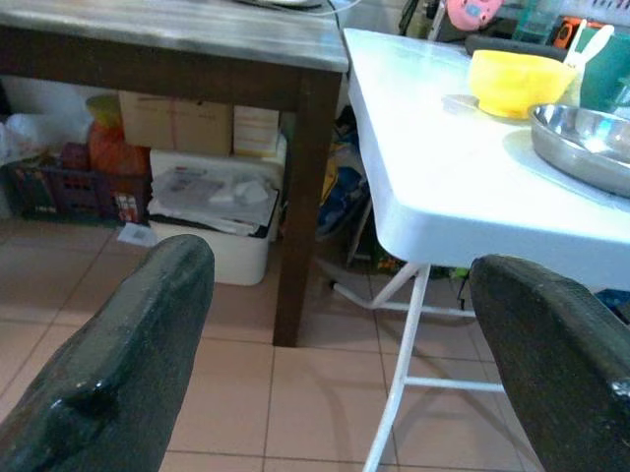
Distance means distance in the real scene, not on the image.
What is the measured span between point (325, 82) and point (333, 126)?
0.076m

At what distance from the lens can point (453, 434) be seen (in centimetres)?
90.1

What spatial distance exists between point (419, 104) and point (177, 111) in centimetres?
82.4

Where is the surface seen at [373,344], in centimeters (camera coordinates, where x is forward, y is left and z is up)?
(105.4, -14.2, -28.7)

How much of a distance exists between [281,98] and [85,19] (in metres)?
0.289

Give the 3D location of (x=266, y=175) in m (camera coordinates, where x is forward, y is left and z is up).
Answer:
(1.162, 0.154, 0.173)

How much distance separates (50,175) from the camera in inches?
46.91

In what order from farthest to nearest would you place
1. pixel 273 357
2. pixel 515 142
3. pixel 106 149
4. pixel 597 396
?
pixel 106 149 → pixel 273 357 → pixel 515 142 → pixel 597 396

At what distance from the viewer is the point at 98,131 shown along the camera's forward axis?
3.831ft

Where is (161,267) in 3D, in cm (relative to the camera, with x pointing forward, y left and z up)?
(7.9, 3.1, -0.6)

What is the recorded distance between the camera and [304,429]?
2.856 ft

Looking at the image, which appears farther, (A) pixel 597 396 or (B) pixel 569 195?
(B) pixel 569 195

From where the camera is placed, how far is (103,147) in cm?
116.4

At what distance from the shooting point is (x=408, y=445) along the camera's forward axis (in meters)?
0.869

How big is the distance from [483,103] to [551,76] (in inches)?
2.80

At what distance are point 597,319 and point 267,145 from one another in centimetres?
117.1

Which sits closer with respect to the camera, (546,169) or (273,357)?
(546,169)

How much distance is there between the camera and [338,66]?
0.590 m

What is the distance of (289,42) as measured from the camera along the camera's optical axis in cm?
62.9

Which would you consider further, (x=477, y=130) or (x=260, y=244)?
(x=260, y=244)

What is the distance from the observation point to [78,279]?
3.601ft

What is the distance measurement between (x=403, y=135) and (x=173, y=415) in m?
0.336

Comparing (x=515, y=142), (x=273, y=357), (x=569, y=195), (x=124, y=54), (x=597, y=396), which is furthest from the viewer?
(x=273, y=357)
